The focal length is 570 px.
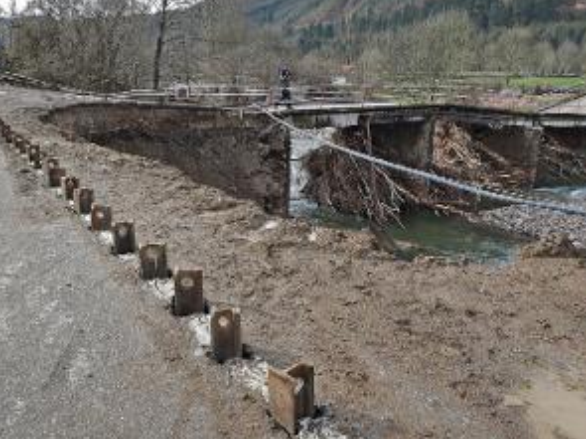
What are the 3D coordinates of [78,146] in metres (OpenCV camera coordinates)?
(-4.60, -1.57, 11.71)

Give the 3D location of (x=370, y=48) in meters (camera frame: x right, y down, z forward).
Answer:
(10.30, -23.80, 82.27)

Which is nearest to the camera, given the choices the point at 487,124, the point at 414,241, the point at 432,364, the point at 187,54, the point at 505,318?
the point at 432,364

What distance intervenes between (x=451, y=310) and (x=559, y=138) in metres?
32.5

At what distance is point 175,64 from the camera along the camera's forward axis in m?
38.9

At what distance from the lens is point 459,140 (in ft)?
97.3

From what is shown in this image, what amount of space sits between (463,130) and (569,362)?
27.3m

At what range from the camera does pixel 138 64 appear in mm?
34717

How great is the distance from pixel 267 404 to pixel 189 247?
311 centimetres

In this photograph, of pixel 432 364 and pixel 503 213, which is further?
pixel 503 213

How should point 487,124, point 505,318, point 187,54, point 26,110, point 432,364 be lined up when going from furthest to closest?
point 187,54
point 487,124
point 26,110
point 505,318
point 432,364

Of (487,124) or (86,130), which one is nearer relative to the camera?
(86,130)

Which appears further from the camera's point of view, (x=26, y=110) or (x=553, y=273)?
(x=26, y=110)

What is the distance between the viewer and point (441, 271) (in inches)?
235

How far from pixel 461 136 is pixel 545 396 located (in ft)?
89.7

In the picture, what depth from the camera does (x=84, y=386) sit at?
319 cm

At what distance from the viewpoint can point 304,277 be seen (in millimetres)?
5319

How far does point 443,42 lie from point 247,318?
61970 millimetres

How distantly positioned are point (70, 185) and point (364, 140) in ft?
65.1

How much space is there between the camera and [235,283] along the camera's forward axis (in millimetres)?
5007

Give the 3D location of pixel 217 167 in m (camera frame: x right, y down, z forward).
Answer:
(-2.81, -1.87, 20.51)

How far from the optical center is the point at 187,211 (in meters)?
7.45

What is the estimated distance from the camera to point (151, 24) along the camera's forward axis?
118ft
